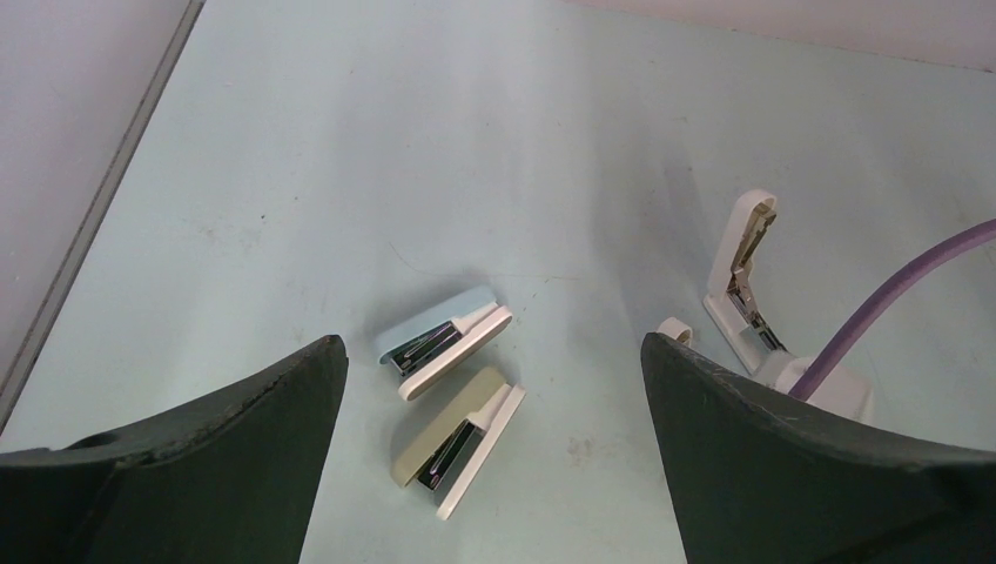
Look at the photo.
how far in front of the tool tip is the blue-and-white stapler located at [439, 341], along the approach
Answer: Roughly 124 mm ahead of the tips.
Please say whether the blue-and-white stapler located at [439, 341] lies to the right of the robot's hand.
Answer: no
